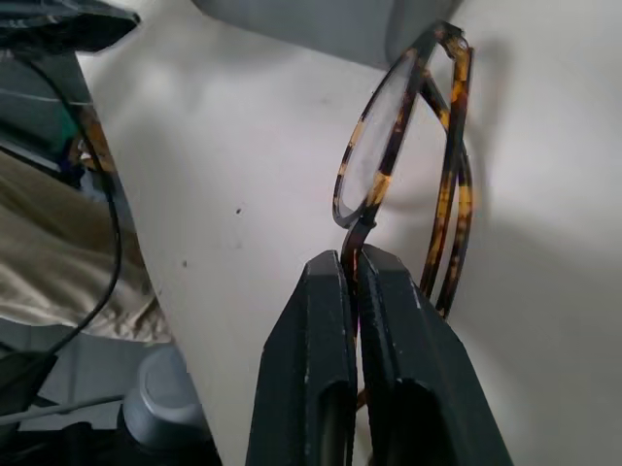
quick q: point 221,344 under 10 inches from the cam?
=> yes
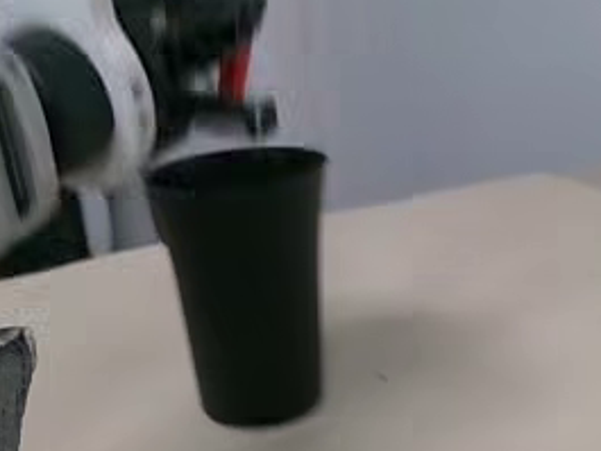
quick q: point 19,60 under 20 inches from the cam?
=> yes
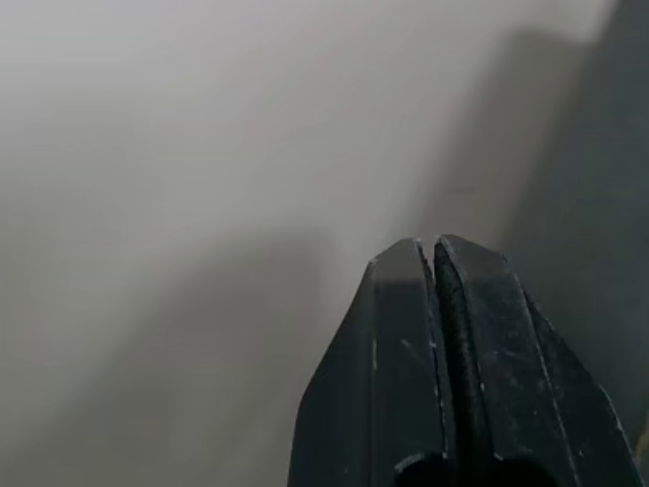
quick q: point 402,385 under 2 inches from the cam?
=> no
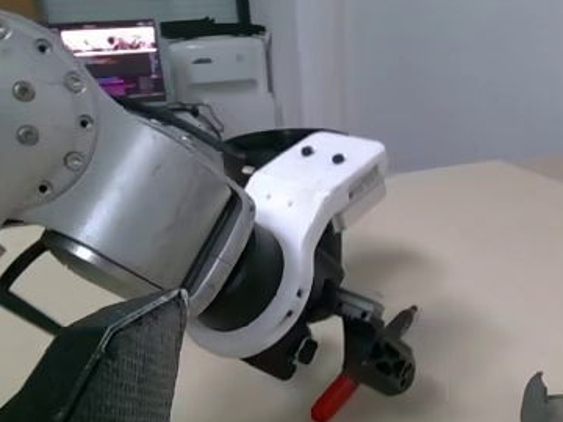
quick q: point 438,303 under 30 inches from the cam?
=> yes
